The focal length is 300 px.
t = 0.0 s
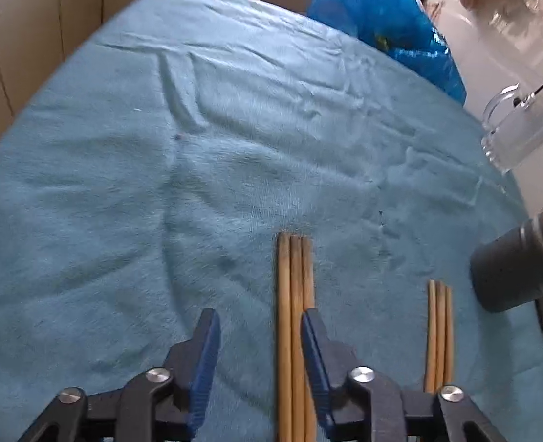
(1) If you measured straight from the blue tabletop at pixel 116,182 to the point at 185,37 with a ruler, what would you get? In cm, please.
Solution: 19.9
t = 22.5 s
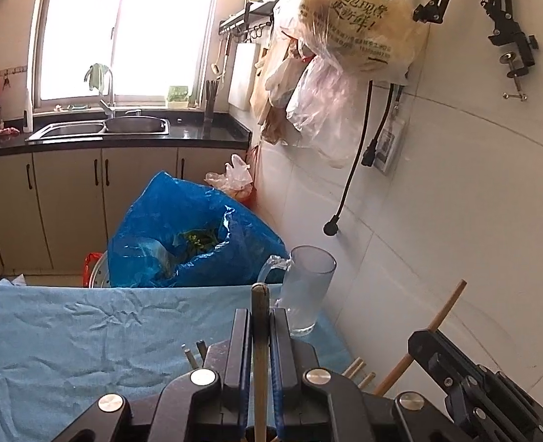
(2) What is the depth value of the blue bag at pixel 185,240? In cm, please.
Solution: 81.6
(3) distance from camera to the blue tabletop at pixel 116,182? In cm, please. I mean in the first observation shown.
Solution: 17.1
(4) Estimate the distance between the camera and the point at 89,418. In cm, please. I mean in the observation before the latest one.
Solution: 5.8
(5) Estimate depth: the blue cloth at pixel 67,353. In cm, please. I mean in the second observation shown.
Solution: 36.5
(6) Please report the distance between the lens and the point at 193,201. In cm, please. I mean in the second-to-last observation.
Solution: 18.4
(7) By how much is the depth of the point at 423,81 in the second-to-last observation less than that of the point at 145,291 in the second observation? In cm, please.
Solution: 9.0
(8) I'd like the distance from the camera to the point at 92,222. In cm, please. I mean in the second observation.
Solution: 133.4
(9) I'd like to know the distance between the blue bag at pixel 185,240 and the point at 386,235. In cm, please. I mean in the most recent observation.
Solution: 53.0
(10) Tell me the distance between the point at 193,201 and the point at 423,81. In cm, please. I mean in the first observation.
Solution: 47.9
